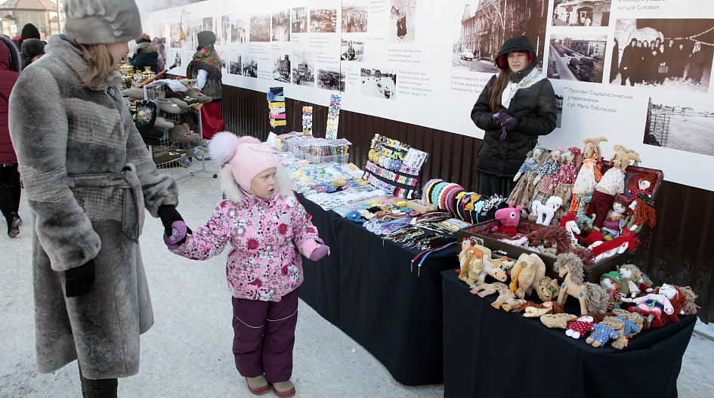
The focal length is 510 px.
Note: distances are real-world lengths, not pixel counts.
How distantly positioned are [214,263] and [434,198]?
7.07 ft

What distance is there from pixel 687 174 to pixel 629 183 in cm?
110

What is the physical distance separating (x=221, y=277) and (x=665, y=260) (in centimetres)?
327

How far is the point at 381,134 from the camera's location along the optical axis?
5.84m

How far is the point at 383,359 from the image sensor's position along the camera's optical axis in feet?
9.39

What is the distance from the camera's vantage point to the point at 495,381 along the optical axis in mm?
2113

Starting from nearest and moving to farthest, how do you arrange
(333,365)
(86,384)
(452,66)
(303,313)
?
(86,384) → (333,365) → (303,313) → (452,66)

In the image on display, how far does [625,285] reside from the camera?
2.05m

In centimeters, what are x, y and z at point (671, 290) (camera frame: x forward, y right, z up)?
(192, 119, -35)

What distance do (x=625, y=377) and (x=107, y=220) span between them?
77.3 inches

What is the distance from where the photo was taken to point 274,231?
238 cm

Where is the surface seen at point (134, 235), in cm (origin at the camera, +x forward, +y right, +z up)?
(202, -89, -14)

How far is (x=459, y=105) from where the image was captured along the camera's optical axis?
467 centimetres

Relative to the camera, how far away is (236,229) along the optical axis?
2338 mm

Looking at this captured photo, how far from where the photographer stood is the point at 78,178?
186cm

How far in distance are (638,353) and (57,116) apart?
2153 mm

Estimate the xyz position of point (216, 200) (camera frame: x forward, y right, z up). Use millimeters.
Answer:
(6258, -1740, -19)

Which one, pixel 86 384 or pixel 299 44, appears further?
pixel 299 44

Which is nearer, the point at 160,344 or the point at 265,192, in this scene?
the point at 265,192

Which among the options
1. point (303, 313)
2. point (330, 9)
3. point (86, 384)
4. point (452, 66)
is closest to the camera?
point (86, 384)

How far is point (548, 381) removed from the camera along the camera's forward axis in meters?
1.85

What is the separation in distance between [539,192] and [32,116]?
7.56 feet
